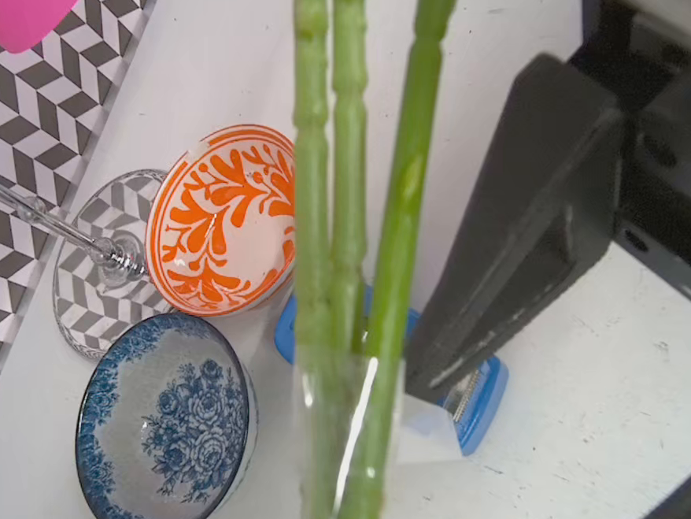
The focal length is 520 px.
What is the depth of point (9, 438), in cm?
42.2
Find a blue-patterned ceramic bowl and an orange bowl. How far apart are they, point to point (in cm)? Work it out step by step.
Blue-patterned ceramic bowl: pixel (168, 422), depth ≈ 34.4 cm
Orange bowl: pixel (219, 245), depth ≈ 35.5 cm
Offset in the image plane ≈ 11.4 cm
Depth offset = 35.5 - 34.4 = 1.1 cm
Distance = sqrt(offset in the image plane^2 + depth offset^2) = sqrt(11.4^2 + 1.1^2) = 11.5 cm
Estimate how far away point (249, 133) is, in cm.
32.2
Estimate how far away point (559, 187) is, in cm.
9.8
